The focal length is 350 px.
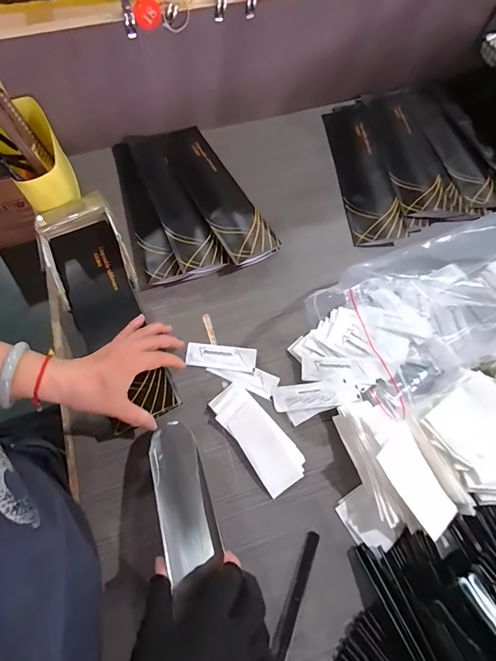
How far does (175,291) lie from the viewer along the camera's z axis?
0.503 meters

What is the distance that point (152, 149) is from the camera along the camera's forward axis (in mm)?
543

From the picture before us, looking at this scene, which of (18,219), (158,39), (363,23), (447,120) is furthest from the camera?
(18,219)

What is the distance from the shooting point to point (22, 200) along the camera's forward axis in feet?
3.185

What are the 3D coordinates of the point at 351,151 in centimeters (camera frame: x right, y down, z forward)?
(17.6, -31.4, 59.4)

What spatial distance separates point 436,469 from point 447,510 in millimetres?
39

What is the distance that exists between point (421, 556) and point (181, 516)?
25.8 cm

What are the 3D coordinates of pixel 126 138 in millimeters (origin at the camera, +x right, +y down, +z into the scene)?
(-208, -327, 541)

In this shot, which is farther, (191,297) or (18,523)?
(191,297)

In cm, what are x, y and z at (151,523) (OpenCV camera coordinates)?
(-10.9, 20.6, 41.5)

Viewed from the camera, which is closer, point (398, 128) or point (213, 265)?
point (213, 265)

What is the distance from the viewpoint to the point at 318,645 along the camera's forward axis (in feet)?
1.381

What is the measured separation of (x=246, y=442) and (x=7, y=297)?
42.92 inches

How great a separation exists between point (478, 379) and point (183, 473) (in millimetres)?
364

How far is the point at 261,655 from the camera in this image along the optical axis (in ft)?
1.074

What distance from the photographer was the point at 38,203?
42.8 centimetres

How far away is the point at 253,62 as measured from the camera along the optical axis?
489 mm

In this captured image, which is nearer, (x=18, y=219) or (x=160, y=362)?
(x=160, y=362)

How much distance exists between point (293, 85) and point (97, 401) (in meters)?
0.565

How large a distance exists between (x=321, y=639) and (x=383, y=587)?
0.266ft

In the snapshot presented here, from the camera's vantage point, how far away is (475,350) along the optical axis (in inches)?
19.20

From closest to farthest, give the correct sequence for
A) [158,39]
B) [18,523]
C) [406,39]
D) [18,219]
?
[18,523]
[158,39]
[406,39]
[18,219]

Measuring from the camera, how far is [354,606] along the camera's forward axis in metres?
0.432
